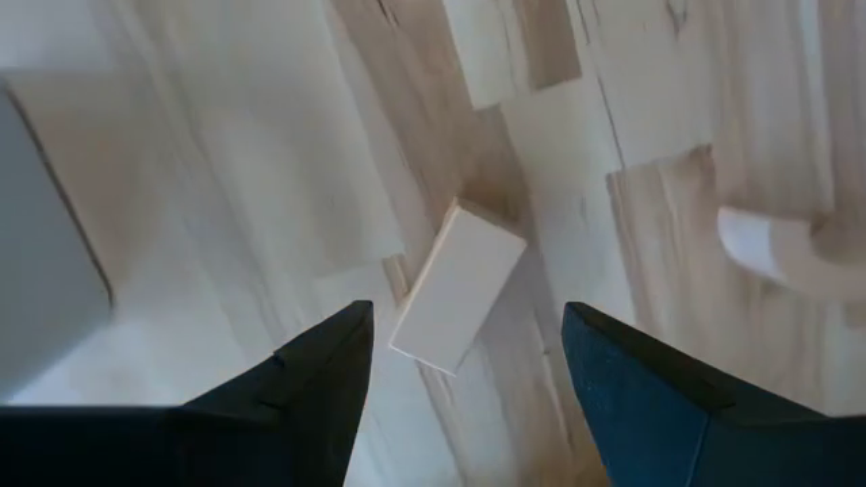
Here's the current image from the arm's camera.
Operator: Check the length of the wood block at column 476, row 252. Reply in plain English.
Robot: Roughly 6.2 centimetres.
Operator: How wide is the wood block at column 476, row 252 where the fingers would close on it? Reply in plain English.
Robot: It's about 2.9 centimetres across.
